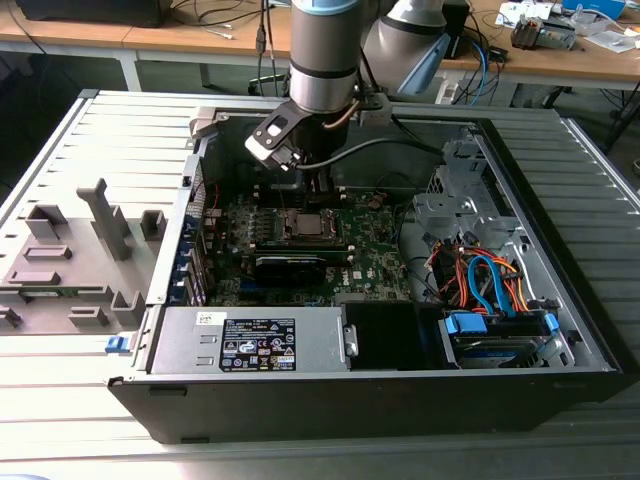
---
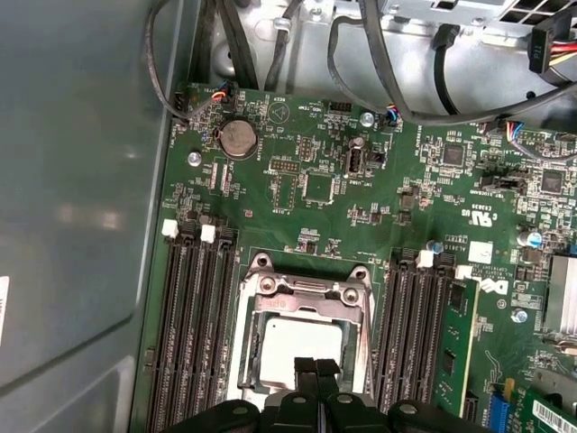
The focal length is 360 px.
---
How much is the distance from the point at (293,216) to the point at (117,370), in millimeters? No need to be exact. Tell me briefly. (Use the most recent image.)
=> Somewhere around 126 millimetres.
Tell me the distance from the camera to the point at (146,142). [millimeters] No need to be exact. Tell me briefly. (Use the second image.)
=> It's about 183 millimetres away.
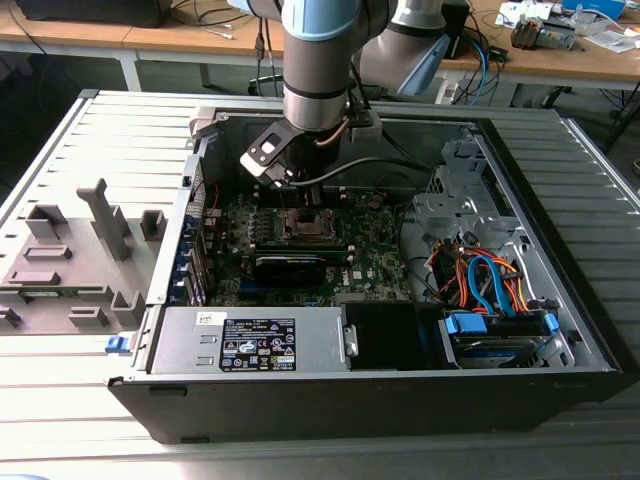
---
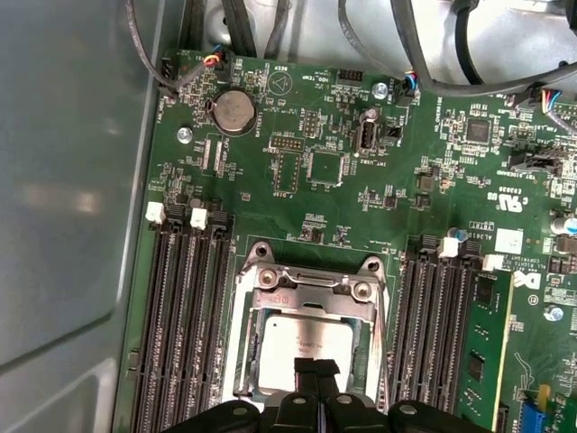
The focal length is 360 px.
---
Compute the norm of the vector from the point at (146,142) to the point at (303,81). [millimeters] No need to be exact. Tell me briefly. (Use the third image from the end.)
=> About 101 millimetres.
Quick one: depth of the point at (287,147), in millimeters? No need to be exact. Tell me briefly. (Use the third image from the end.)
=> 204 millimetres from the camera.
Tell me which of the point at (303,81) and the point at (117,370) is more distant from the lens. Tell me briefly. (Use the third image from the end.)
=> Looks like the point at (303,81).
